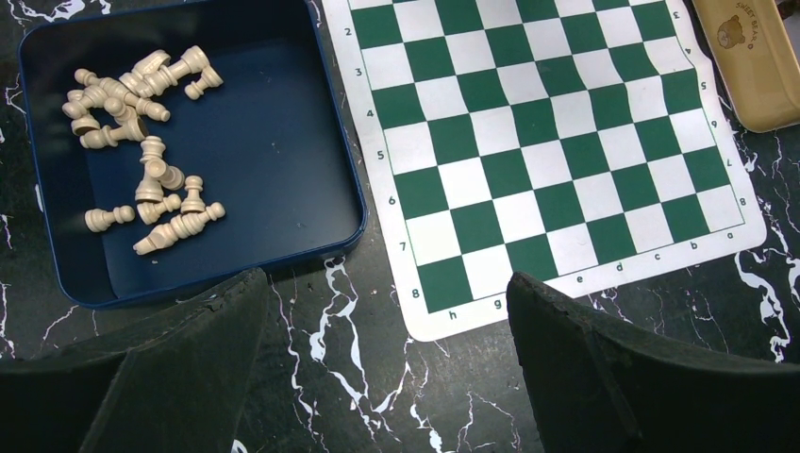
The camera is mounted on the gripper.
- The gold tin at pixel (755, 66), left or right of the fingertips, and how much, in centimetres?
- right 31.6 cm
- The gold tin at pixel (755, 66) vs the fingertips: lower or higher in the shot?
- higher
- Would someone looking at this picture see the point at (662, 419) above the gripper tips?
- no
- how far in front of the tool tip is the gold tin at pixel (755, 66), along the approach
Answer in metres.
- roughly 0.251 m
